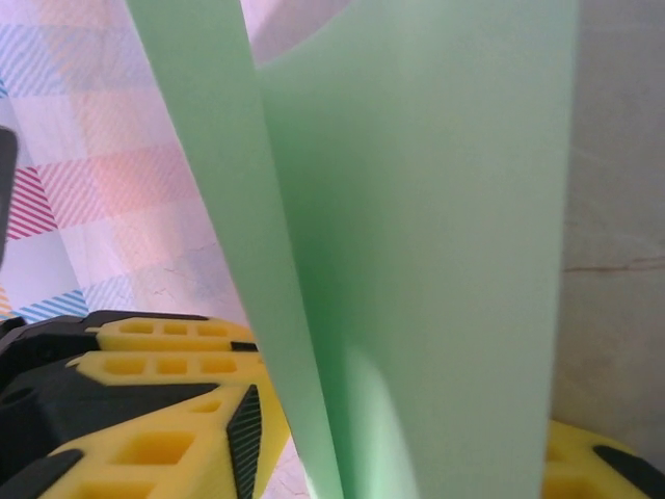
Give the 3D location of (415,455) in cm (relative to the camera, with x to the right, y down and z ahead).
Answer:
(1.9, 4.4, 8.8)

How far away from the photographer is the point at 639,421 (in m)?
0.062

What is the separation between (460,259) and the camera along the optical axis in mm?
69

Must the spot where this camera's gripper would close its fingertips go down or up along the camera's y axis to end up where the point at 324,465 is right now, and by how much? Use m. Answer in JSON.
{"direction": "down", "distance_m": 0.018}

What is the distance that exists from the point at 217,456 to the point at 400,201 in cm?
5.3

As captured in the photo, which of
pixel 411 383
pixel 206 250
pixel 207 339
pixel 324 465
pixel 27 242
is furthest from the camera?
pixel 27 242

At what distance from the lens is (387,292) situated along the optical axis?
8.3cm

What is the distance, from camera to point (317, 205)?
0.307 feet

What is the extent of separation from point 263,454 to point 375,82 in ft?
0.302

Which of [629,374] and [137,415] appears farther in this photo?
[137,415]

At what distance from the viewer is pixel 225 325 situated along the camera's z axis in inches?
5.68

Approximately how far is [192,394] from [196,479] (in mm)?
42

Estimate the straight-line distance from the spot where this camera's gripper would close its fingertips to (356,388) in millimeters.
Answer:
7

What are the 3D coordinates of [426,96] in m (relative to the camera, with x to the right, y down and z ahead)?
(0.016, -0.026, 0.067)

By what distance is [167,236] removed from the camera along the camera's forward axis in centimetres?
19.9

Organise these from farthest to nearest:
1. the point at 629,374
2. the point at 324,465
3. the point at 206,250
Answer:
the point at 206,250 > the point at 324,465 > the point at 629,374

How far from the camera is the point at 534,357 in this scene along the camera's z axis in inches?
2.59

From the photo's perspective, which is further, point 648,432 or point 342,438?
point 342,438

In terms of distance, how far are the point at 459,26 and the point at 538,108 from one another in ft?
0.057

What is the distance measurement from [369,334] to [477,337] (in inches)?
1.03

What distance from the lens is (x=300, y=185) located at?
3.80 inches

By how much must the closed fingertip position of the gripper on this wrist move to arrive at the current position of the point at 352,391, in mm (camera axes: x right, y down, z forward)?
(5, -2, 4)

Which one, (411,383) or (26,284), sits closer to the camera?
(411,383)

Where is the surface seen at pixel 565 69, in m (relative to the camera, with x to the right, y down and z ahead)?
(0.031, -0.024, 0.053)

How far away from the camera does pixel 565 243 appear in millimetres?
62

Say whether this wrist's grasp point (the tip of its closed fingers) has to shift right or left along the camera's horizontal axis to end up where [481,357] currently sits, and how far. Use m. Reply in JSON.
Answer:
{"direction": "right", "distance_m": 0.025}

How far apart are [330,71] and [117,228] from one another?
23.6cm
